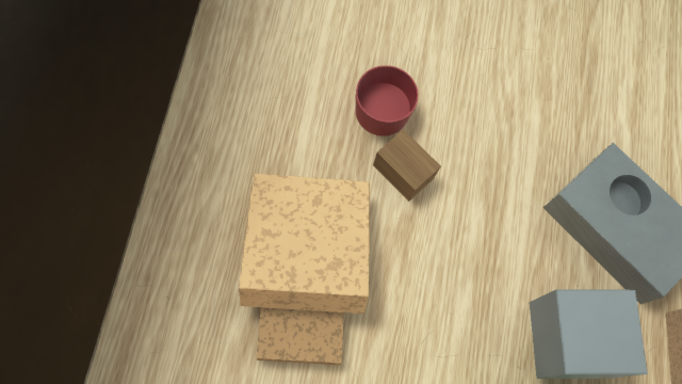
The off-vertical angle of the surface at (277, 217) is 75 deg.
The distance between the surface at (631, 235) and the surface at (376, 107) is 7 in.
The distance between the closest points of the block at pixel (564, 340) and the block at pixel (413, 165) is 4 in.
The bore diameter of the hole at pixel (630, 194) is 1 in.
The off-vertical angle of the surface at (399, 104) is 90 deg.
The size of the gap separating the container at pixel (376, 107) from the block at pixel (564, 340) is 6 in.
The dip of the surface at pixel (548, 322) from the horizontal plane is 90 deg.
